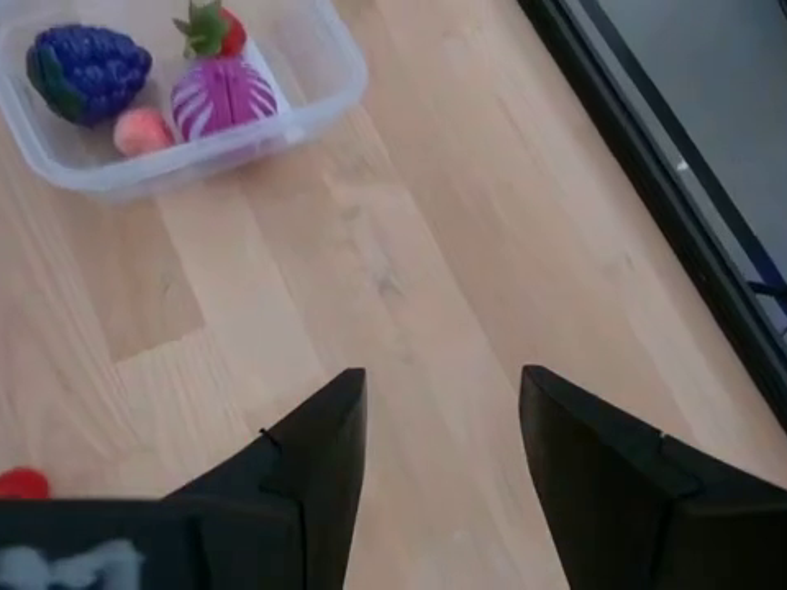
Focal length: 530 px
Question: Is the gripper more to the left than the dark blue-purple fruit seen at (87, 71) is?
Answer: No.

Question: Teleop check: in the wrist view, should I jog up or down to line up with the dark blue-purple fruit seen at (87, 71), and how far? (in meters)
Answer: Up: 0.069 m.

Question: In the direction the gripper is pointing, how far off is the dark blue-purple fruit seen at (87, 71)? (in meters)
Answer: Approx. 0.187 m.

